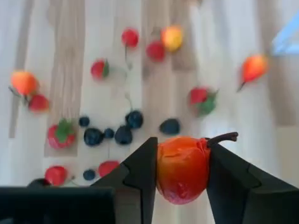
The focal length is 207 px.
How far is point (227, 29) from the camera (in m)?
0.308
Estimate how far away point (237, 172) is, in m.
0.068
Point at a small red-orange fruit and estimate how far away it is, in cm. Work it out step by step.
Position in the image: (182, 168)
Edge pixels: (196, 138), (200, 193)
Apparent span = sqrt((200 - 196)^2 + (193 - 138)^2) = 55 px
Physical span: about 2.4 cm
Distance = focal length * physical span / apparent span = 207 * 2.4 / 55 = 9.0 cm
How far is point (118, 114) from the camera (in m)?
0.284
